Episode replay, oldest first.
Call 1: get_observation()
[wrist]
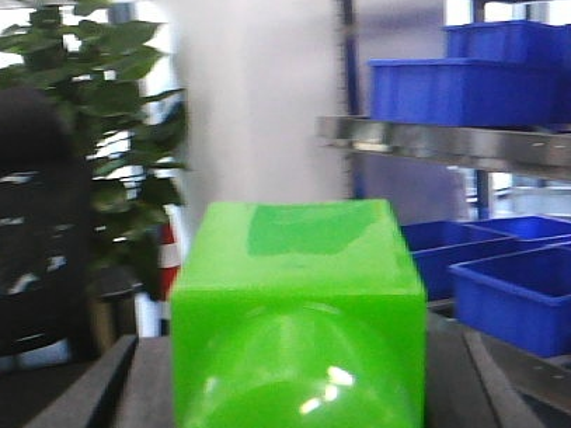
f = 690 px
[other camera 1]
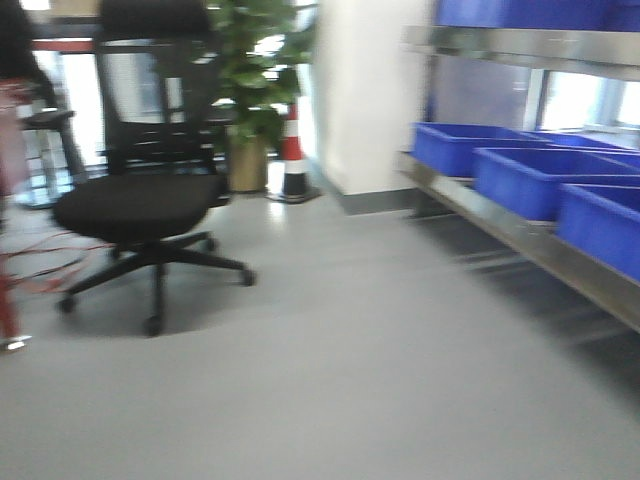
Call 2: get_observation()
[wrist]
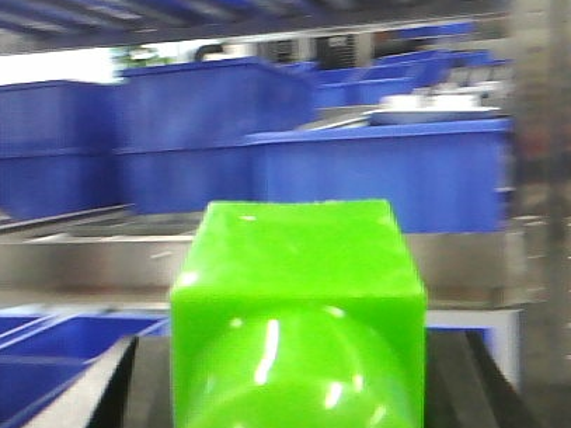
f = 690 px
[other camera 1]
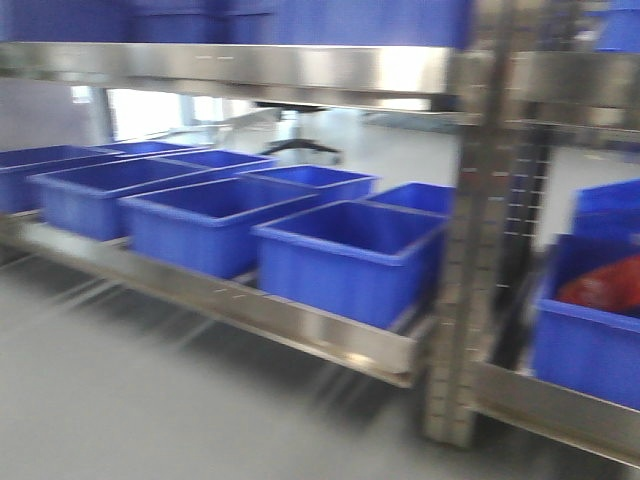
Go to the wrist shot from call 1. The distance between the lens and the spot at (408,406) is 0.08 m.
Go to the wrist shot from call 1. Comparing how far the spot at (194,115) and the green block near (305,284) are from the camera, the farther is the spot at (194,115).
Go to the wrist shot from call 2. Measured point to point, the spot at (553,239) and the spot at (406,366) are 0.82 m apart.
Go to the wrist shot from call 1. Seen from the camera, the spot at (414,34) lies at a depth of 2.35 m.
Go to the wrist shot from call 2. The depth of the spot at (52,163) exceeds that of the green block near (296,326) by 1.89 m.
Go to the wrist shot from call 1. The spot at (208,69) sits 2.33 m from the camera.
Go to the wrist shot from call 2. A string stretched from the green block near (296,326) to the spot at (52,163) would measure 2.01 m.
